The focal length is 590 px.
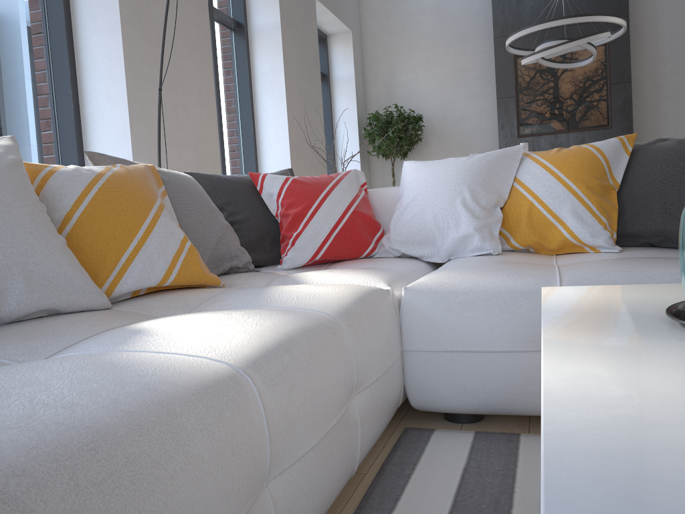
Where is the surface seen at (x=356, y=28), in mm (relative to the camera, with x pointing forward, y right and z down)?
(7835, 181, -3017)

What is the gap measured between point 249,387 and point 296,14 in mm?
5691

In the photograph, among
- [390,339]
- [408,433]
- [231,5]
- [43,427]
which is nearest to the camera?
[43,427]

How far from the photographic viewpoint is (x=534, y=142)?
7.17 meters

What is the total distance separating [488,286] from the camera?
1560 millimetres

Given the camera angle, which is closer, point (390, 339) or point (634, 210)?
point (390, 339)

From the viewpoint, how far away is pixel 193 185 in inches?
80.0

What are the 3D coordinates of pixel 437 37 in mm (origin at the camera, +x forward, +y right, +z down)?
(7741, 1235, -2859)

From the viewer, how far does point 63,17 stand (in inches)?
135

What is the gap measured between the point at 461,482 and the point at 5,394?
3.16 feet

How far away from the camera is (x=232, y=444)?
74cm

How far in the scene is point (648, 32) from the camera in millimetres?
6969

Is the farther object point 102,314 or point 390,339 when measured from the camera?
point 390,339

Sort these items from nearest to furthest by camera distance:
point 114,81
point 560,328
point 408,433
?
point 560,328, point 408,433, point 114,81

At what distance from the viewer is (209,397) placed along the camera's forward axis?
2.42 feet

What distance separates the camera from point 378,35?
7.99 meters

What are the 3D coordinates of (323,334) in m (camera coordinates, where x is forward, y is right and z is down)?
(1.11, -0.04, 0.14)

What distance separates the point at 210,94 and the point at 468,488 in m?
3.64

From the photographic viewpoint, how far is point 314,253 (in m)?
2.23

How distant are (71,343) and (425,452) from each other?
34.1 inches

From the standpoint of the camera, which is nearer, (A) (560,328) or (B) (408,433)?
(A) (560,328)

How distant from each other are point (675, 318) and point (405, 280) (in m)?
1.15

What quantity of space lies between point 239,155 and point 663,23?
205 inches
